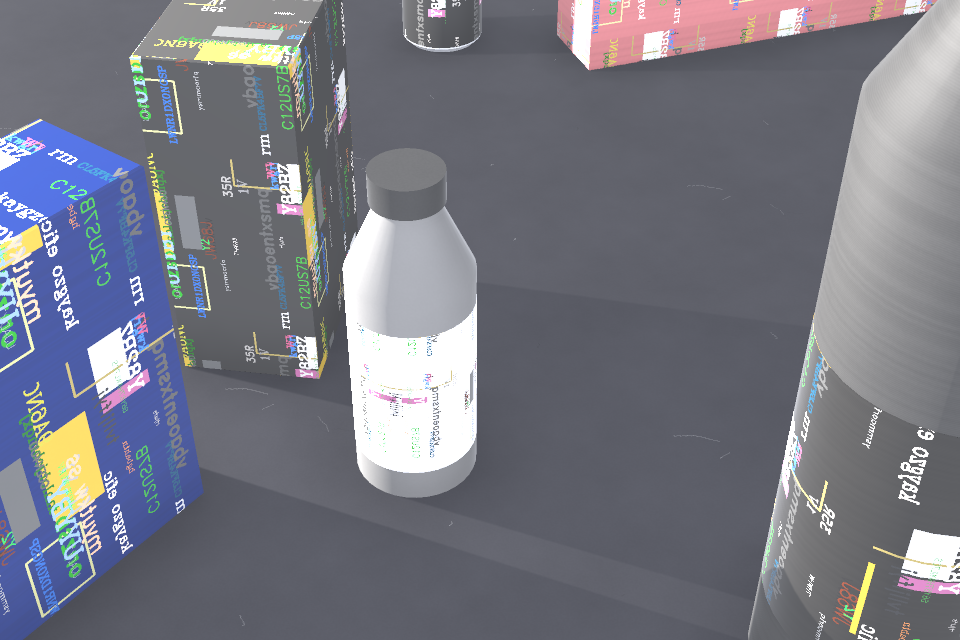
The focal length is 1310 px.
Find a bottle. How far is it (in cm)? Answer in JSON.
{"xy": [412, 331], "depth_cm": 50.2}
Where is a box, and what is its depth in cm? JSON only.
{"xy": [251, 177], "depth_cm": 55.1}
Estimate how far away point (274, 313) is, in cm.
59.6
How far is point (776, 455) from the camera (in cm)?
58.0
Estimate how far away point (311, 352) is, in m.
0.608
